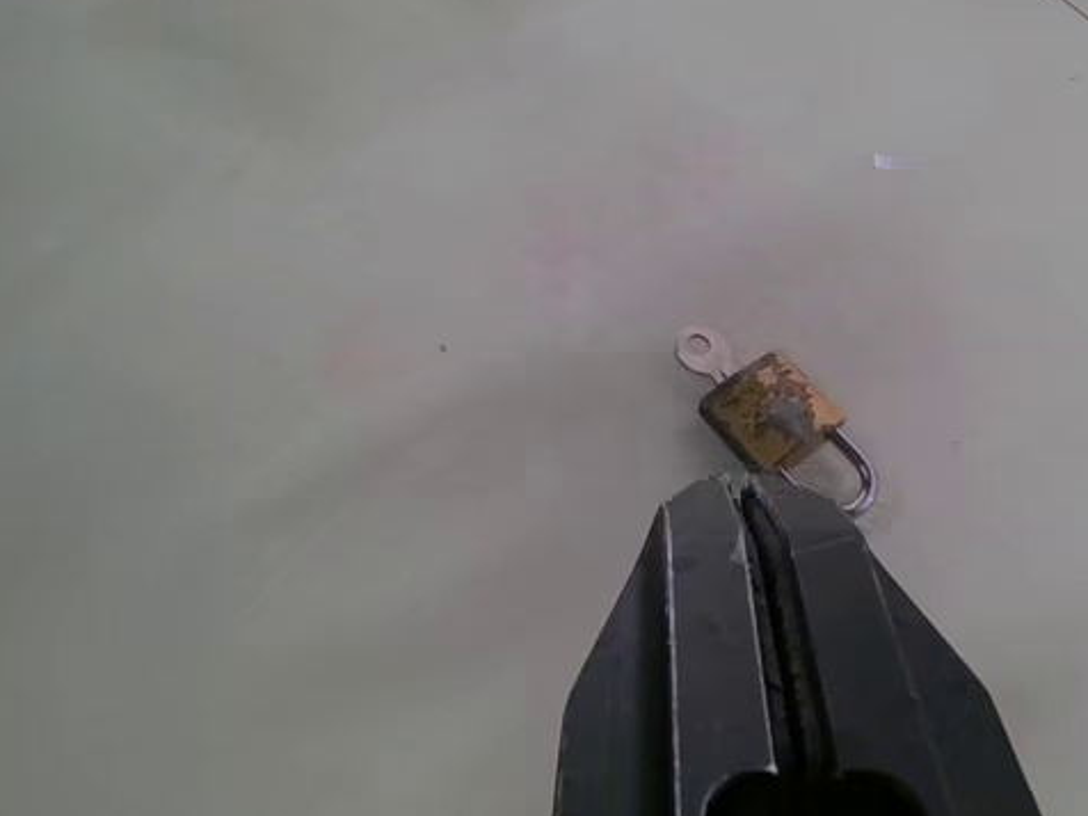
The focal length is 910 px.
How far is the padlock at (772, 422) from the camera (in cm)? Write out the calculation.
Actual span ≈ 2.4 cm
Endpoints: (738, 457), (811, 384)
Apparent span = sqrt((811 - 738)^2 + (457 - 384)^2) = 103 px
Distance = focal length * actual span / apparent span = 910 * 2.4 / 103 = 21.2 cm
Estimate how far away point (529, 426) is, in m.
0.20
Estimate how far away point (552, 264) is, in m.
0.22
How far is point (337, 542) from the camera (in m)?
0.18
